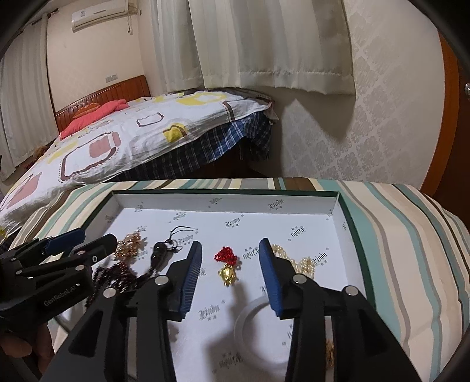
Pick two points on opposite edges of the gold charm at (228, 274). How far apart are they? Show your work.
Real size ≈ 1.8 cm
Opposite edges: (223, 266), (233, 283)
Size in the image = √((233 − 223)² + (283 − 266)²) = 20 px
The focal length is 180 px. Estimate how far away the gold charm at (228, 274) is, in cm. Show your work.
Distance = focal length × real size ÷ size in the image = 180 × 1.8 ÷ 20 = 16.2 cm
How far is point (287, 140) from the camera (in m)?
0.783
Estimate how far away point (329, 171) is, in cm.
67.4
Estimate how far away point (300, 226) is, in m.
0.194
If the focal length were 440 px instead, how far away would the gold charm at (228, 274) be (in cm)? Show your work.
Distance = focal length × real size ÷ size in the image = 440 × 1.8 ÷ 20 = 39.6 cm
